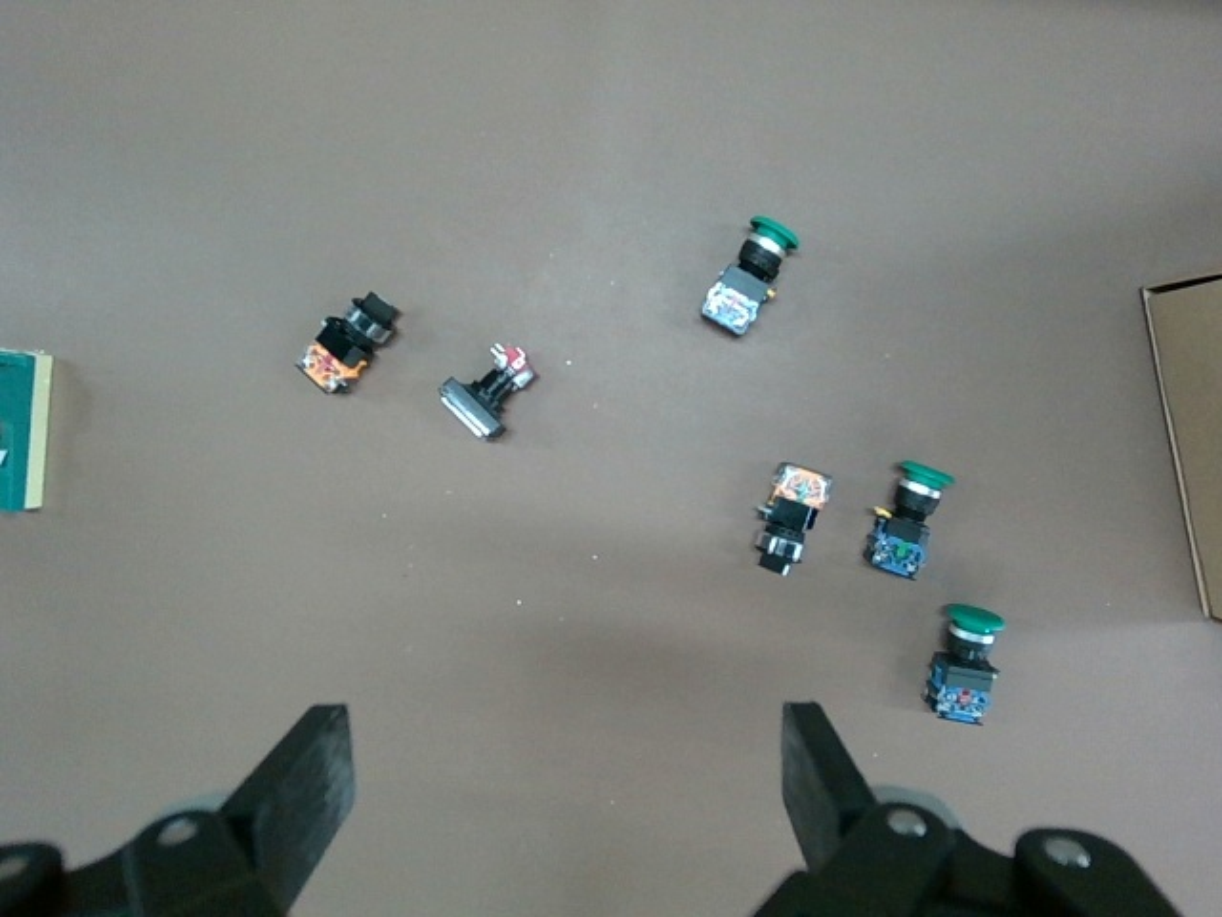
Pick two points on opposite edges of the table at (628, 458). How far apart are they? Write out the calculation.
Real size ≈ 81.9 cm
Opposite edges: (71, 458), (1167, 458)
Apparent size = 1167 − 71 = 1096 px
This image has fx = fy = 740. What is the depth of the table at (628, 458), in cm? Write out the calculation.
Depth = focal length × real size / apparent size = 740 × 81.9 / 1096 = 55.3 cm
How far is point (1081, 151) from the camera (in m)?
0.508
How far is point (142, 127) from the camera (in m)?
0.553
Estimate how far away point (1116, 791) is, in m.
0.534
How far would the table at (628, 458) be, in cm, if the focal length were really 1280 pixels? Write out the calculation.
Depth = focal length × real size / apparent size = 1280 × 81.9 / 1096 = 95.6 cm
